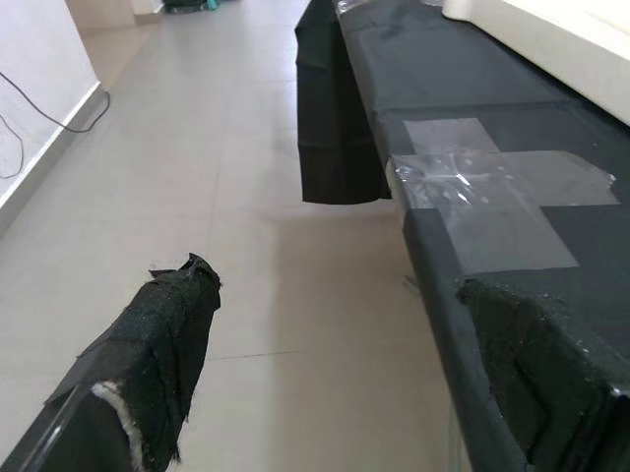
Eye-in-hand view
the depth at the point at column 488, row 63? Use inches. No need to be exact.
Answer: About 15 in.
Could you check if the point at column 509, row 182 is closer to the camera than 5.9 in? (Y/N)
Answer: N
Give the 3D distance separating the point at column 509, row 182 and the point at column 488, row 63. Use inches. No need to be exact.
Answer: roughly 8 in
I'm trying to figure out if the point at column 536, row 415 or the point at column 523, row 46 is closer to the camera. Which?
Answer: That would be the point at column 536, row 415.
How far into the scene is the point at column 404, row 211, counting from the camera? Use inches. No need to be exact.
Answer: It's about 10 in away.
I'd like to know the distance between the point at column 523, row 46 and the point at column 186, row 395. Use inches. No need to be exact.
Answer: Somewhere around 17 in.
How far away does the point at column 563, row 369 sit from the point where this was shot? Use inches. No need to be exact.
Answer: That's 3 in.
